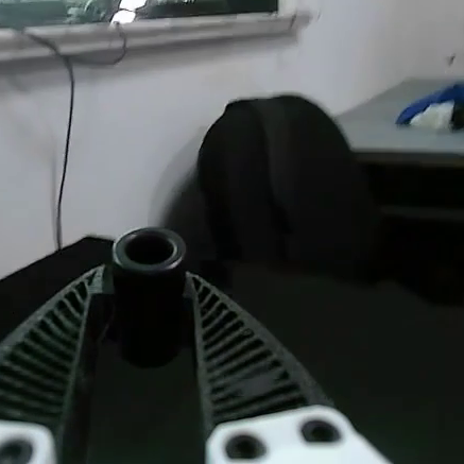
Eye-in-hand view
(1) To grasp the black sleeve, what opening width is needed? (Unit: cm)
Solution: The real width of the black sleeve is roughly 1.7 cm.
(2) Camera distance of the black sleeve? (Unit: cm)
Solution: From the viewpoint of this photo, the black sleeve is 12.1 cm away.
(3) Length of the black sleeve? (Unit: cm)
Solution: Measured end to end, the black sleeve is approximately 3.8 cm.
